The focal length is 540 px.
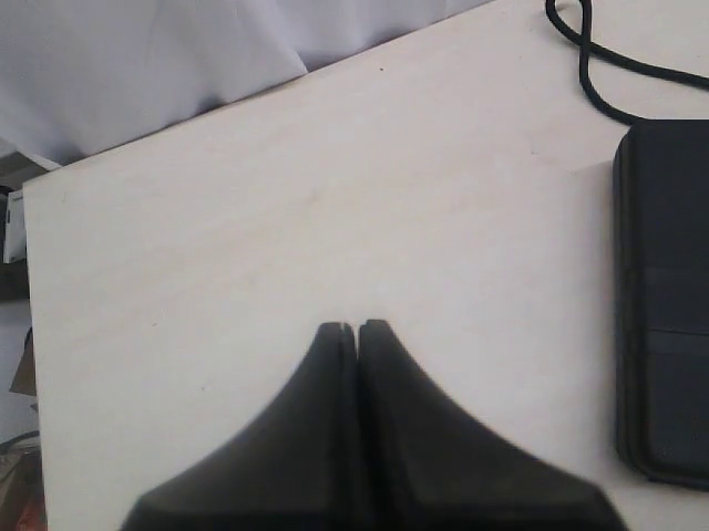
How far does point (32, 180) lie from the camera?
0.498m

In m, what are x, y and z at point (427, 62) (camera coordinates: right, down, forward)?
(0.063, -0.152, 0.464)

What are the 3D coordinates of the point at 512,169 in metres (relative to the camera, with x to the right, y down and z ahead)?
(0.121, -0.054, 0.413)

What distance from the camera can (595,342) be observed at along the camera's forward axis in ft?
1.171

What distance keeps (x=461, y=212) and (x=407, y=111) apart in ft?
0.338

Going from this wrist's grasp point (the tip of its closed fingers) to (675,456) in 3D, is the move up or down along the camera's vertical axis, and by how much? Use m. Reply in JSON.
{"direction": "down", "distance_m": 0.076}

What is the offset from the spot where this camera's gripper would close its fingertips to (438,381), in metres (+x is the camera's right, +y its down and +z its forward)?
(0.056, 0.062, 0.247)

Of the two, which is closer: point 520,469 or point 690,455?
point 520,469

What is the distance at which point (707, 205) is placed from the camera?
316 millimetres

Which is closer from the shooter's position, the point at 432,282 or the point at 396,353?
the point at 396,353

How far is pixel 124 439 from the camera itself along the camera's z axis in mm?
393

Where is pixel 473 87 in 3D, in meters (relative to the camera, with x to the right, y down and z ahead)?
(0.099, -0.125, 0.447)

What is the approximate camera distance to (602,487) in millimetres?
327

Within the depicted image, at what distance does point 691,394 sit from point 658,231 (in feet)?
0.297

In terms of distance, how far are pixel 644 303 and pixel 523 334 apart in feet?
0.275

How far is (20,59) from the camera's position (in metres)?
0.369

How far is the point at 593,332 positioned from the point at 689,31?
255 millimetres

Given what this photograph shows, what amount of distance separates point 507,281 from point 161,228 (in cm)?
27.9

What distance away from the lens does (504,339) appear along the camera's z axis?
369mm

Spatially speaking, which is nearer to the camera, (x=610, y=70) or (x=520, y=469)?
(x=520, y=469)

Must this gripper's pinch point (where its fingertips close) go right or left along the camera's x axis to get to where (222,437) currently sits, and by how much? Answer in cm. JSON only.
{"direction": "left", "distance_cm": 9.2}

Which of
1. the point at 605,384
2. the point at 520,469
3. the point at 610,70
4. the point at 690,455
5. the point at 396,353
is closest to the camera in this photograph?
the point at 520,469

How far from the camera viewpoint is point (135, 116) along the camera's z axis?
459mm

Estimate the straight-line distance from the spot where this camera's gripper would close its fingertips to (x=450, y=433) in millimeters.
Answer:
50

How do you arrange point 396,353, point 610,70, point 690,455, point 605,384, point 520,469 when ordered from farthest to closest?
point 610,70
point 605,384
point 690,455
point 396,353
point 520,469

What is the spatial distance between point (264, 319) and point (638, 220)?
0.846ft

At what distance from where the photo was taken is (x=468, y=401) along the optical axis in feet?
1.176
